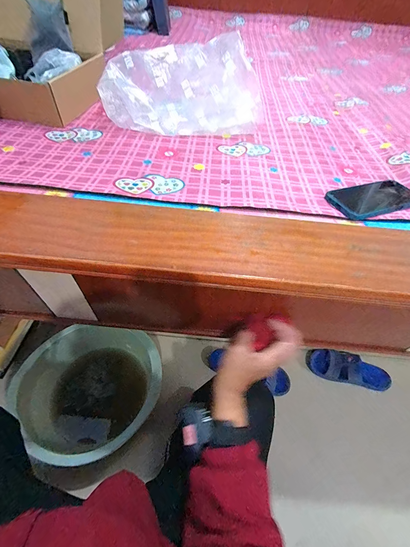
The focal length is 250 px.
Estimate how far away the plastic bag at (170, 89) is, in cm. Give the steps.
Edge pixels: (103, 108), (257, 79)
True size parallel to the image plane ≈ 36.4 cm
Size in the image = √((257 − 103)² + (108 − 79)²) = 157 px
Distance from the camera = focal length × true size ÷ size in the image = 250 × 36.4 ÷ 157 = 58.0 cm
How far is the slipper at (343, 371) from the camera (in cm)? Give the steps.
Edge pixels: (305, 359), (391, 378)
True size parallel to the image plane ≈ 31.0 cm
Size in the image = √((391 − 305)² + (378 − 359)²) = 88 px
Distance from the camera = focal length × true size ÷ size in the image = 250 × 31.0 ÷ 88 = 88.1 cm
